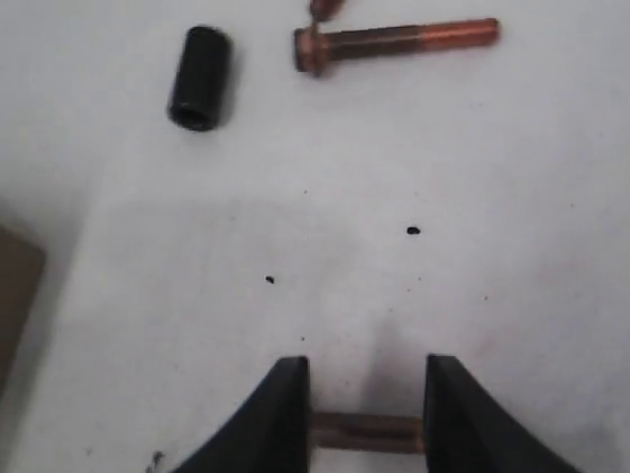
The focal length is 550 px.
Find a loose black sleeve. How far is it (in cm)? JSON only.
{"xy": [200, 75], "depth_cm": 21.3}
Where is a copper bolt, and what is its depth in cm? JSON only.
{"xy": [366, 429], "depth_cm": 16.6}
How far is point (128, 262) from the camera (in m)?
0.21
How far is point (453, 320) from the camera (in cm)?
18.1
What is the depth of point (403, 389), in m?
0.18
